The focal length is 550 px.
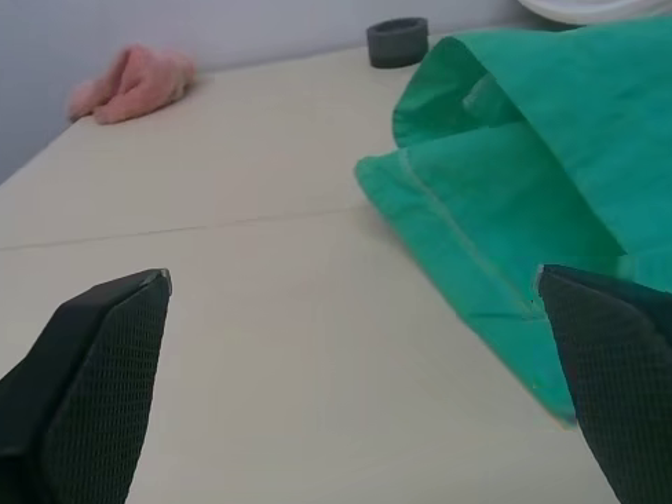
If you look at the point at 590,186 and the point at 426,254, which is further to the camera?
the point at 426,254

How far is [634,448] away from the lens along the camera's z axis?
7.5cm

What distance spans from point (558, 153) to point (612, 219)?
30mm

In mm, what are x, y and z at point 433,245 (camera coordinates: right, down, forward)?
(46, -3, 261)

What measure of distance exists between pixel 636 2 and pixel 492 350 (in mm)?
471

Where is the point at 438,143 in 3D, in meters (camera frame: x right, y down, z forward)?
(0.049, -0.052, 0.262)

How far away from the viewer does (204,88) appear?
63.7 centimetres

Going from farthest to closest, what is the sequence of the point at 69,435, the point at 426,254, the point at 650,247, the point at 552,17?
the point at 552,17 > the point at 426,254 > the point at 650,247 > the point at 69,435

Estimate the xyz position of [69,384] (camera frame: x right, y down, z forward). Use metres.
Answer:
(-0.031, 0.016, 0.062)

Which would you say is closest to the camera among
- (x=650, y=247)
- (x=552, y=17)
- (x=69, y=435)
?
(x=69, y=435)

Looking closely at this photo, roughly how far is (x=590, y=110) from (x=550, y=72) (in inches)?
0.86

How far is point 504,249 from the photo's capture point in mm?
248

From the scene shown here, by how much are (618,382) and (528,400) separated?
0.129 m

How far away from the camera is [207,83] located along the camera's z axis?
652 mm

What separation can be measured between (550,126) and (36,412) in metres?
0.195

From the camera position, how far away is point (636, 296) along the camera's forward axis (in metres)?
0.077

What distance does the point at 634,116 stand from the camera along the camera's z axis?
0.210 metres

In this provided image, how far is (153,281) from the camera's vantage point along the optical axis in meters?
0.093

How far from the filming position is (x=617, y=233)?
189mm

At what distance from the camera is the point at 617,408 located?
79mm

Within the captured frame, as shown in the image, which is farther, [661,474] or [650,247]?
[650,247]

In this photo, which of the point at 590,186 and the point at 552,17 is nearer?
the point at 590,186

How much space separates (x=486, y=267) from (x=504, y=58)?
9.0cm
